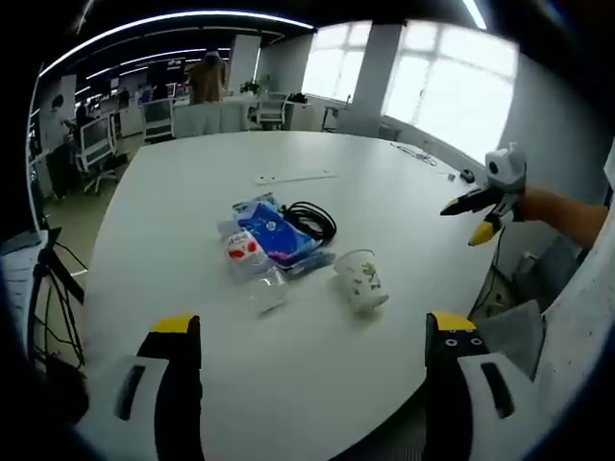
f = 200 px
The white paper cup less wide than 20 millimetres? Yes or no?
No
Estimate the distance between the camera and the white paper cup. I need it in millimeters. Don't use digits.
Two hundred eighty-nine millimetres
